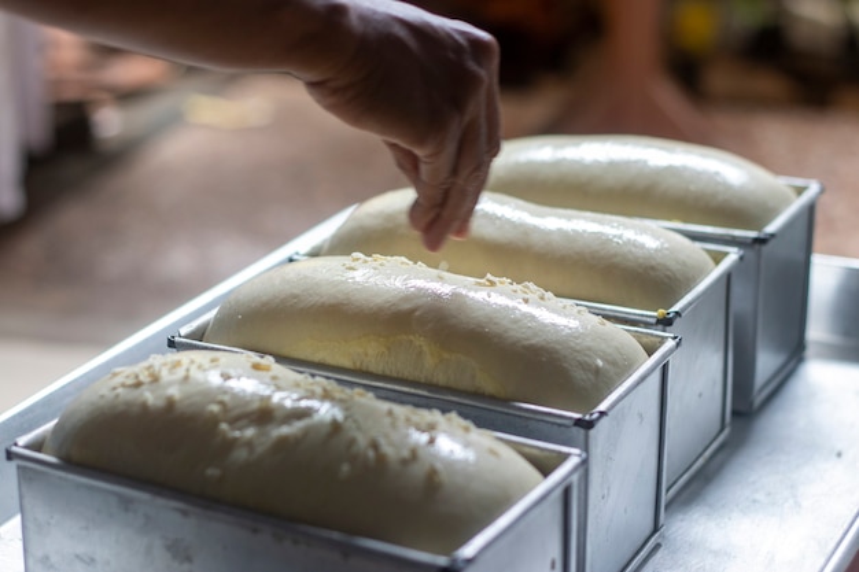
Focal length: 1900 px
Input: depth from camera for the unbaked dough loaf at pixel (295, 450)
Measure in centimetres.
Output: 77.7 cm
Input: If you stretched a string from the rectangular baking pan at pixel (690, 364) straight to point (758, 486), how long would it be, in centimetres?
Output: 7.2 cm
Input: Need depth of the rectangular baking pan at pixel (690, 364) from the camera. Measure in centimetres.
Output: 93.3 cm
Input: Please determine whether point (153, 386) is closer to the camera than point (758, 486).
Output: Yes
